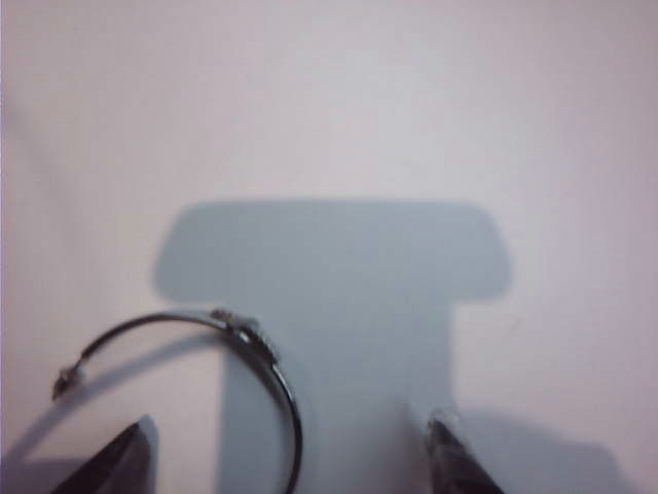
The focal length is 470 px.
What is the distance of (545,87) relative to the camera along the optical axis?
124 millimetres

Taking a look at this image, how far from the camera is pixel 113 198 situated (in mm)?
112

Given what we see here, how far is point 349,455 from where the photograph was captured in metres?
0.108

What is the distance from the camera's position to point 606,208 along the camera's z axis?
12.1cm

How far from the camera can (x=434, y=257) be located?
0.116 m

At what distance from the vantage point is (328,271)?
0.114 metres

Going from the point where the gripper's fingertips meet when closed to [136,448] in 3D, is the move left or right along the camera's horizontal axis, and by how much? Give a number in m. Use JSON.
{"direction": "left", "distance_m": 0.028}

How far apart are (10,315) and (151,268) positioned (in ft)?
0.108

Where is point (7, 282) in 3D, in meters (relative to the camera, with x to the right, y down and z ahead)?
(-0.075, 0.009, 0.108)

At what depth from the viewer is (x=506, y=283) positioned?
0.116 m

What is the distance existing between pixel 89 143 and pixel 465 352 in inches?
4.09

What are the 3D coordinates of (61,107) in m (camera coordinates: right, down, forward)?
(-0.066, -0.033, 0.114)

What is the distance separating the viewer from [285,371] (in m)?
0.110

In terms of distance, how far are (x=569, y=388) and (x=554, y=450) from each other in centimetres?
1.5

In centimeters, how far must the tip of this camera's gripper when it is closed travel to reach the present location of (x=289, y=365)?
1.7

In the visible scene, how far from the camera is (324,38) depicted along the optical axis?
0.398ft

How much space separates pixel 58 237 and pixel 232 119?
0.050 metres

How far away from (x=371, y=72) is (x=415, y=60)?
12 millimetres

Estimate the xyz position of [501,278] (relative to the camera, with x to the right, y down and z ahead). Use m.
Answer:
(0.041, 0.008, 0.117)

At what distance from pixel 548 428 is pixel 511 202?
0.182 feet

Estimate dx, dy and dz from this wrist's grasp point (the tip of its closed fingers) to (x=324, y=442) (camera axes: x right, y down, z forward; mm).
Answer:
(6, 8, 13)
